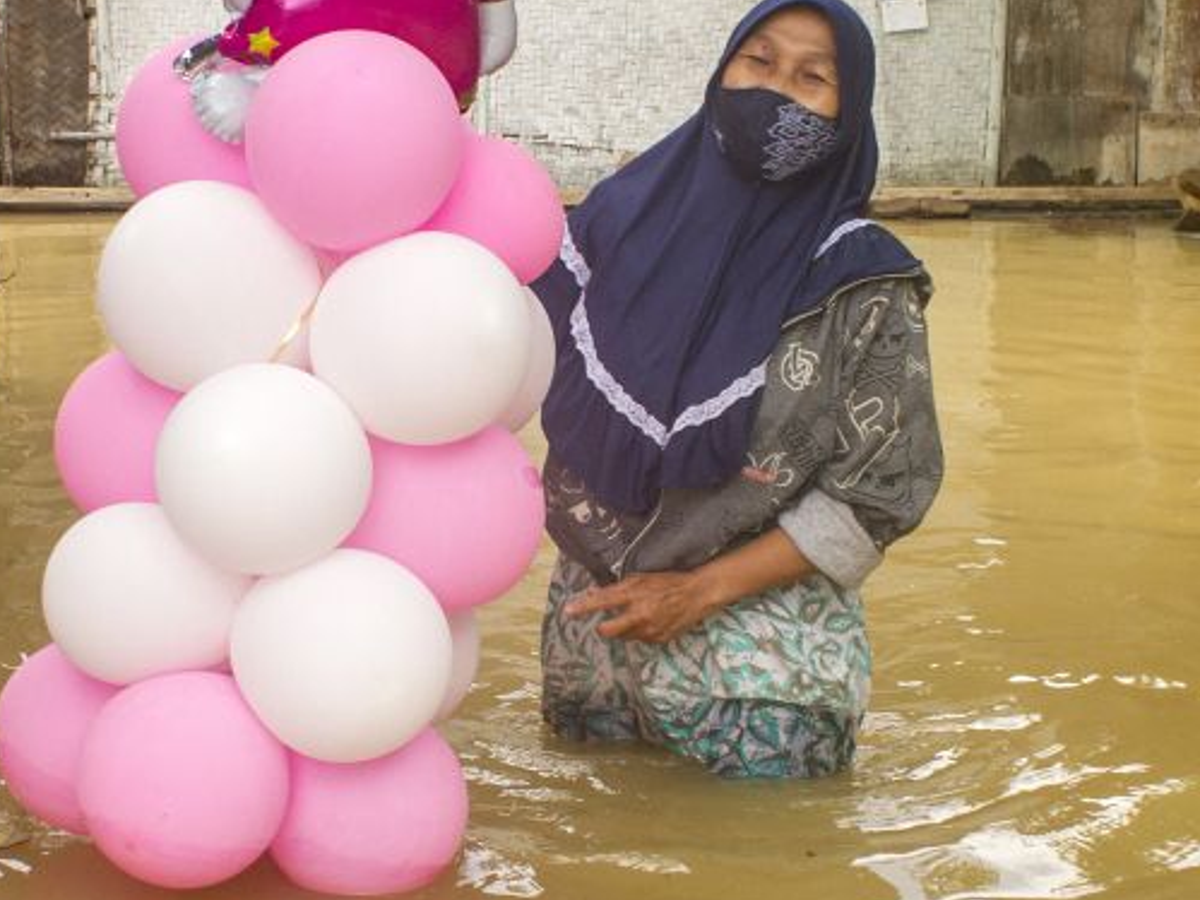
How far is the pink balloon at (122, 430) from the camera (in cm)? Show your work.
Endpoints: (108, 352), (108, 506)
Actual span ≈ 25.2 cm
Span in the image = 506 - 352 = 154 px
Focal length ≈ 2480 px
Depth = focal length × actual span / span in the image = 2480 × 25.2 / 154 = 405.8 cm
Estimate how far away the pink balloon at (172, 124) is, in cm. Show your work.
Endpoints: (167, 45), (243, 185)
Actual span ≈ 26.0 cm
Span in the image = √((243 - 167)² + (185 - 45)²) = 159 px
Depth = focal length × actual span / span in the image = 2480 × 26.0 / 159 = 405.5 cm
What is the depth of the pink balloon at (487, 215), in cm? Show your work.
Endpoints: (455, 177), (562, 238)
Actual span ≈ 20.2 cm
Span in the image = √((562 - 455)² + (238 - 177)²) = 123 px
Depth = focal length × actual span / span in the image = 2480 × 20.2 / 123 = 407.3 cm
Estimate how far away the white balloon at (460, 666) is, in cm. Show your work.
Endpoints: (467, 613), (452, 716)
Actual span ≈ 17.7 cm
Span in the image = √((467 - 452)² + (716 - 613)²) = 104 px
Depth = focal length × actual span / span in the image = 2480 × 17.7 / 104 = 422.1 cm
